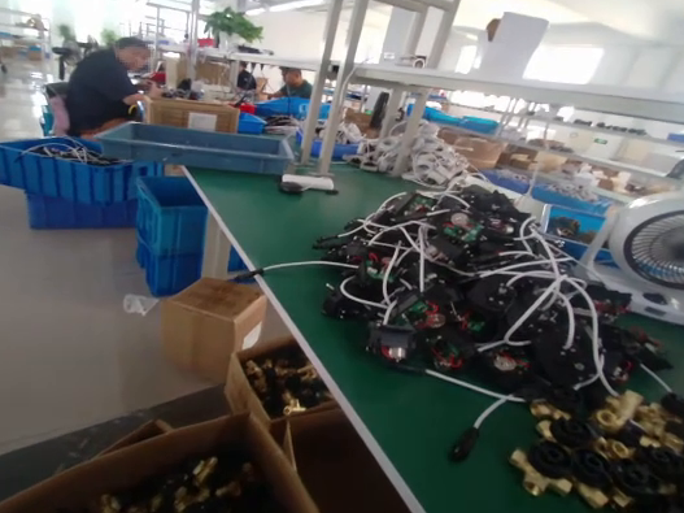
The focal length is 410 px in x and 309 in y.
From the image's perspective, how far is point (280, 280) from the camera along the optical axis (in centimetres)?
67.2

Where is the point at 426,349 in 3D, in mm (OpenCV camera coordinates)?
(105, 150, 548)

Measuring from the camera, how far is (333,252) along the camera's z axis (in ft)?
2.351

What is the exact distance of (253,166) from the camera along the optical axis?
123.2cm

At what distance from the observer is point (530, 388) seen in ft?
1.675

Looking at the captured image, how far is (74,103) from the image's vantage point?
2188mm

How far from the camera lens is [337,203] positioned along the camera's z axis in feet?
4.708

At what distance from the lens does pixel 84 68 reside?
2050 millimetres

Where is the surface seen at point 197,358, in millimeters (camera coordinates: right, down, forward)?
(-400, 361, 1213)

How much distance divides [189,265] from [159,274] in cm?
12.4

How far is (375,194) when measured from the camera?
1454mm

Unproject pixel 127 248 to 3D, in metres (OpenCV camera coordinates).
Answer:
(-1.034, -0.063, 1.999)

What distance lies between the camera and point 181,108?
146.4 cm
